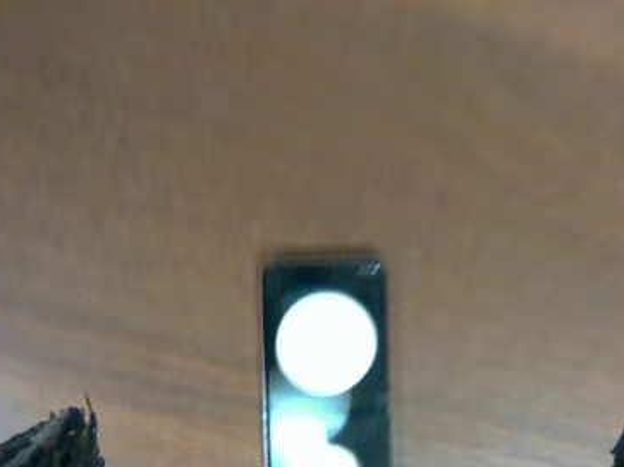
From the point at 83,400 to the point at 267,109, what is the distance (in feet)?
0.634

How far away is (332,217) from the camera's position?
12.81 inches

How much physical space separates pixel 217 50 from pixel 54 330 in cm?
18.2

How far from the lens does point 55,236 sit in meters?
0.324

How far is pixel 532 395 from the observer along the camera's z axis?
31.8 cm

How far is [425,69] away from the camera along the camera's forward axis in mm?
332

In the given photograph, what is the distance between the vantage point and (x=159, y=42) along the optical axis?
33.2cm

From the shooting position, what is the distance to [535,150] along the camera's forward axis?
32.9 centimetres

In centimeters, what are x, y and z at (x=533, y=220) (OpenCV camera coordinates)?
(13.4, -0.8, 32.6)

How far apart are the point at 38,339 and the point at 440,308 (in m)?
0.226

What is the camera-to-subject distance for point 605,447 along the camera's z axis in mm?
316

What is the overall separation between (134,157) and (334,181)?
0.371 ft

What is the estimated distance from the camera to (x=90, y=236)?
12.76 inches

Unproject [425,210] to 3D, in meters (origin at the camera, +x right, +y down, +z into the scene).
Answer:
(0.067, -0.014, 0.326)

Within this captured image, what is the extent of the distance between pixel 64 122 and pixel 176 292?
0.114 metres

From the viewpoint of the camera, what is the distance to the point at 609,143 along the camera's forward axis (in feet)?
1.080

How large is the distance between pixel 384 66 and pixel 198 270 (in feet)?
0.528

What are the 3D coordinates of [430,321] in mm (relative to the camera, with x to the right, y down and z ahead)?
(70, 52, 321)
